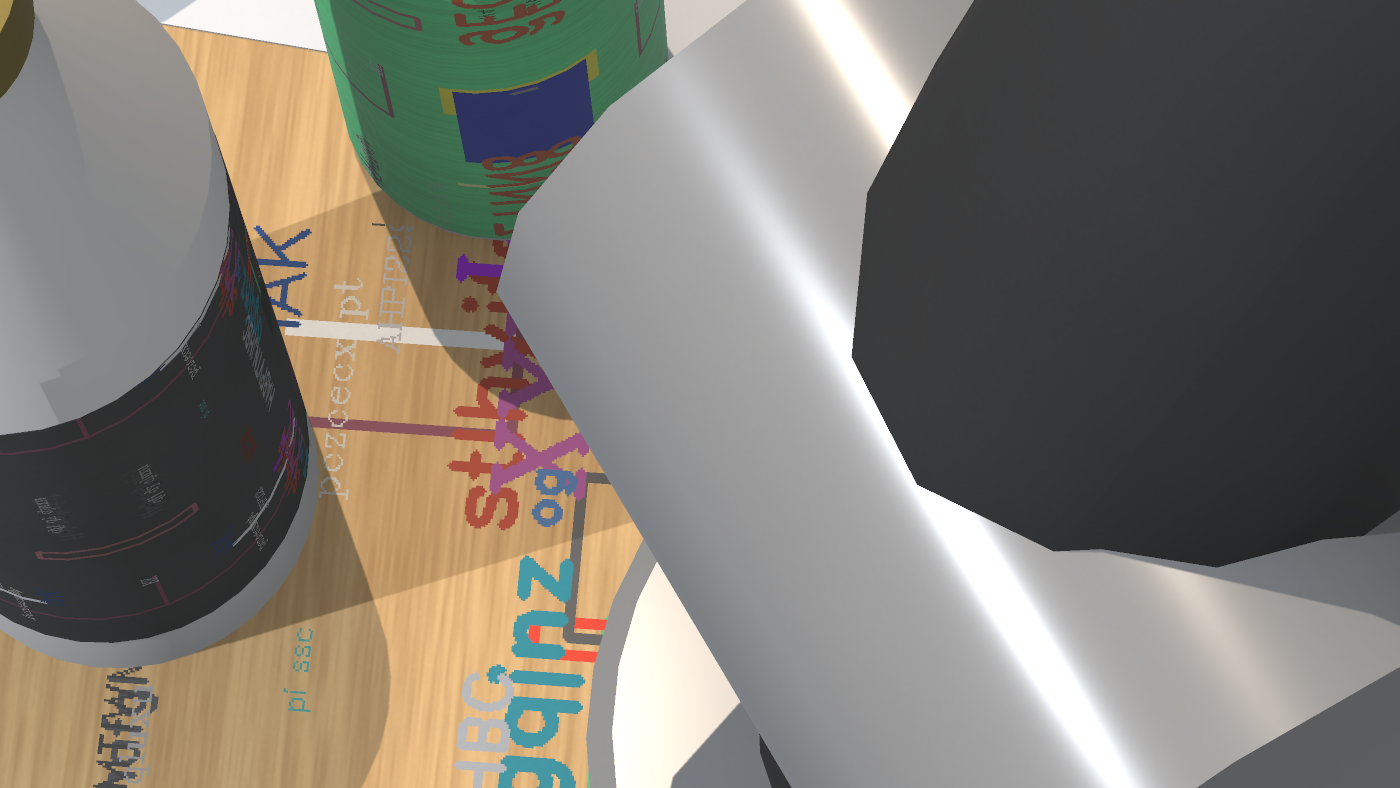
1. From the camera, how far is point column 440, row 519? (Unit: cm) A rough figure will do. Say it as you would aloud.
Seventy-two centimetres.
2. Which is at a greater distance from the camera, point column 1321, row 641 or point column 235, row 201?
Point column 235, row 201.
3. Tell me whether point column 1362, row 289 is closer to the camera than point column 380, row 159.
Yes.
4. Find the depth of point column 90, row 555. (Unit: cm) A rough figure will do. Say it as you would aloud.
Sixty-six centimetres.
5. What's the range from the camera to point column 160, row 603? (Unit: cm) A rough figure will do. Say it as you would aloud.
Sixty-nine centimetres.
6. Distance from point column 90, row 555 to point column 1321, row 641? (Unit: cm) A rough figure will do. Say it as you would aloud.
Twenty-three centimetres.
